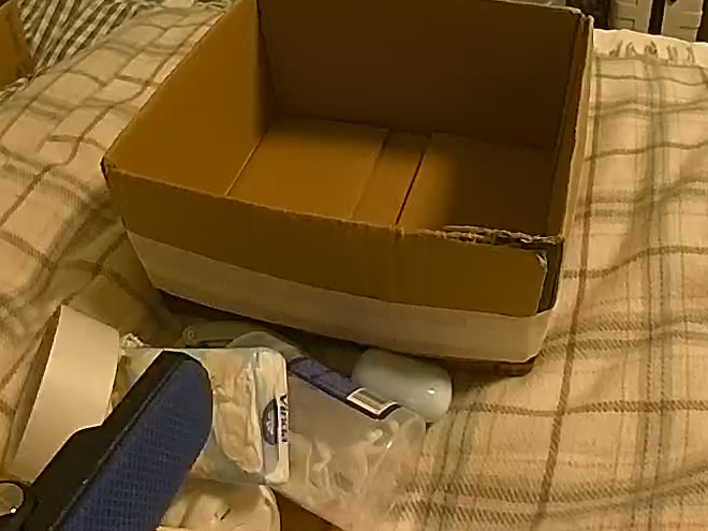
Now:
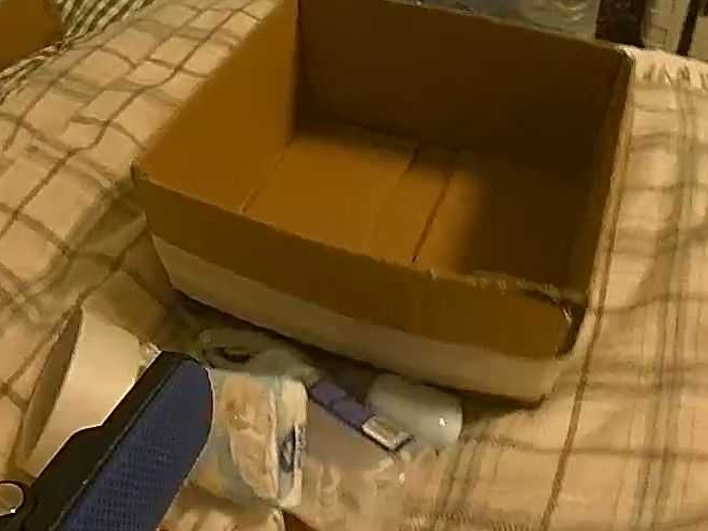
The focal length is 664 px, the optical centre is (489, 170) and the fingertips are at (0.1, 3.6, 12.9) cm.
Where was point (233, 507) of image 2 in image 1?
[222, 490]
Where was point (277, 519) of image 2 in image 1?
[269, 501]
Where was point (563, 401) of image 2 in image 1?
[553, 364]
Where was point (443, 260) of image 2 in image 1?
[417, 225]
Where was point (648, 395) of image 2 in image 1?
[639, 349]
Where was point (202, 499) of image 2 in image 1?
[193, 485]
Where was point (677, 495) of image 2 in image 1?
[679, 445]
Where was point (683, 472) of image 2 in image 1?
[683, 422]
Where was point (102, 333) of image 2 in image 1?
[76, 325]
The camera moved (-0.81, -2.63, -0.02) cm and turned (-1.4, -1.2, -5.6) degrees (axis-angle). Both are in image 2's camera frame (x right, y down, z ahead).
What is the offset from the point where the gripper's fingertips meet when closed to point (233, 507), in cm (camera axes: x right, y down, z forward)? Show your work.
Same point in image 1: (222, 490)
Lens distortion: too large to triangulate
Depth ≈ 24.0 cm
Right of the camera ≈ -10.9 cm
Down from the camera ≈ 14.3 cm
From the fingertips = (right, down, depth) − fingertips = (-10.9, 14.3, 24.0) − (0.1, 3.6, 12.9) = (-11.0, 10.7, 11.1) cm
Is that point where the fingertips would close? no
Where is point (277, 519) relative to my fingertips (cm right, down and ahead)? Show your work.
Same point in image 1: (269, 501)
Lens distortion: too large to triangulate
Depth ≈ 24.5 cm
Right of the camera ≈ -9.1 cm
Down from the camera ≈ 14.9 cm
From the fingertips = (right, down, depth) − fingertips = (-9.1, 14.9, 24.5) − (0.1, 3.6, 12.9) = (-9.2, 11.3, 11.6) cm
Is that point where the fingertips would close? no
